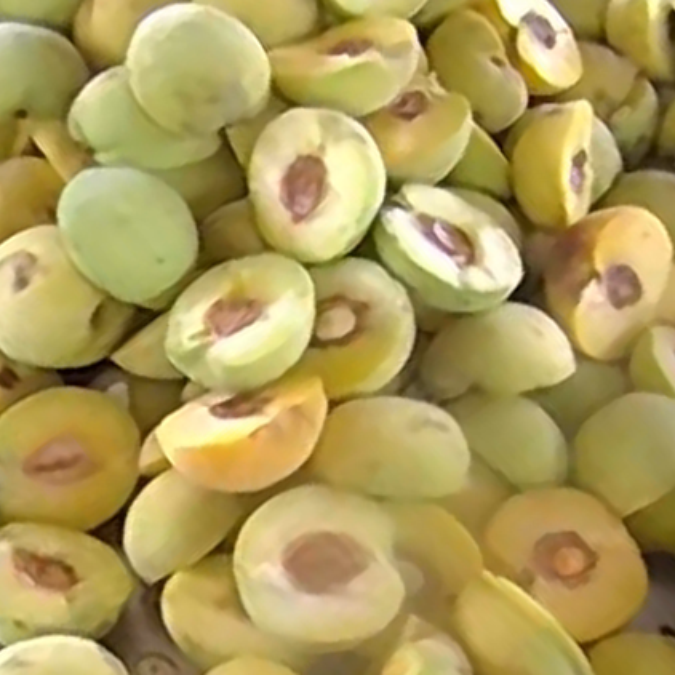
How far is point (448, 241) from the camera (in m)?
0.480
